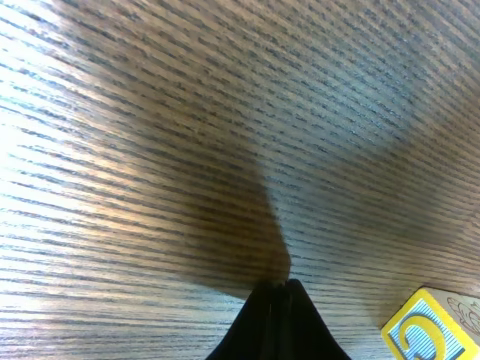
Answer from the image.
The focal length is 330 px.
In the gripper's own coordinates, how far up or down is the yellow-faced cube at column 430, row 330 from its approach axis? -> down: 3.0 cm
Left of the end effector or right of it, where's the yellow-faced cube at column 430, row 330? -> right
